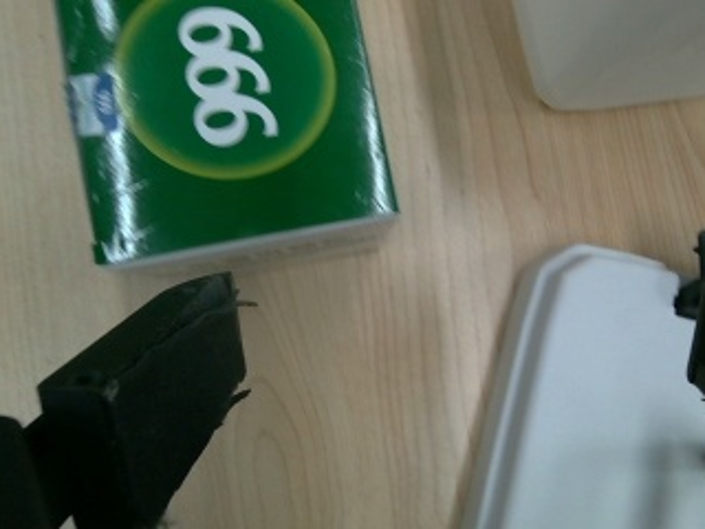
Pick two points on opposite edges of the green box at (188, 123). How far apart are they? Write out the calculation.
Physical size ≈ 7.3 cm
Edges: (77, 135), (375, 105)
Apparent size = √((375 - 77)² + (135 - 105)²) = 300 px
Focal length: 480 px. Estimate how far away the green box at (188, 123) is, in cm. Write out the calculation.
Depth = focal length × physical size / apparent size = 480 × 7.3 / 300 = 11.7 cm
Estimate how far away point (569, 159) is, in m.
0.217
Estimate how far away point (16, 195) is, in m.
0.180
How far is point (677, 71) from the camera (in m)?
0.179
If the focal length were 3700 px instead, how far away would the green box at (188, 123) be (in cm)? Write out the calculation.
Depth = focal length × physical size / apparent size = 3700 × 7.3 / 300 = 90.0 cm
